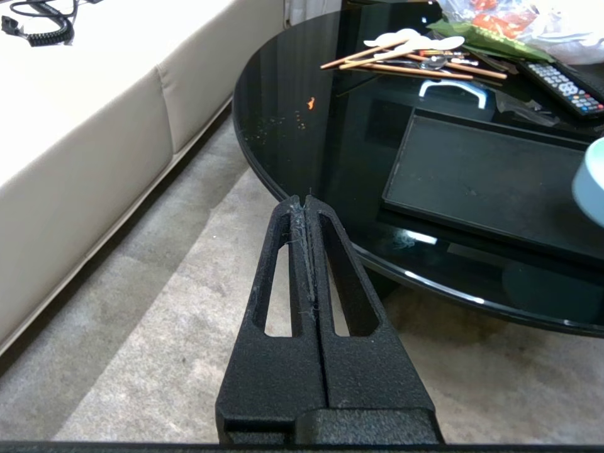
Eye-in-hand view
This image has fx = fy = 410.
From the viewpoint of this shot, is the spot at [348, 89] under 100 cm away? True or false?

true

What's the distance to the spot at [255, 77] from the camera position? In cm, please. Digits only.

79.8

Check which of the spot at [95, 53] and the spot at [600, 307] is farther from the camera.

spot at [95, 53]

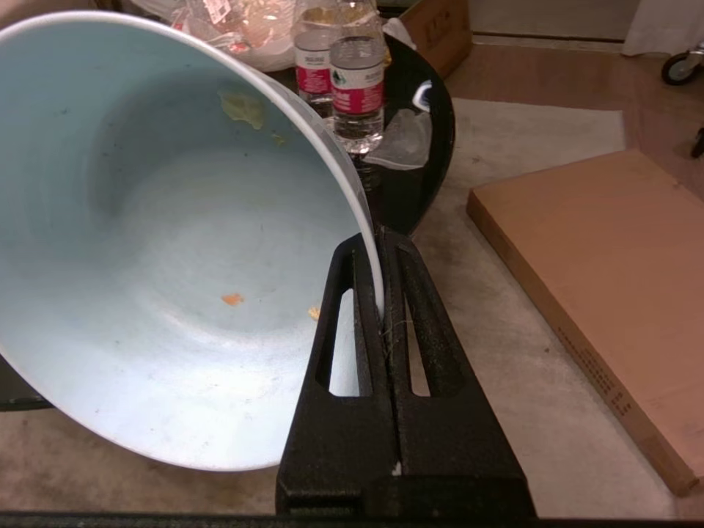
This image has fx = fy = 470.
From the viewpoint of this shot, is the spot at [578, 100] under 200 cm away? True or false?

true

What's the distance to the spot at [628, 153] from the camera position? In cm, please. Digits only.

118.1

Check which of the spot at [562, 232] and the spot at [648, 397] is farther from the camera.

spot at [562, 232]

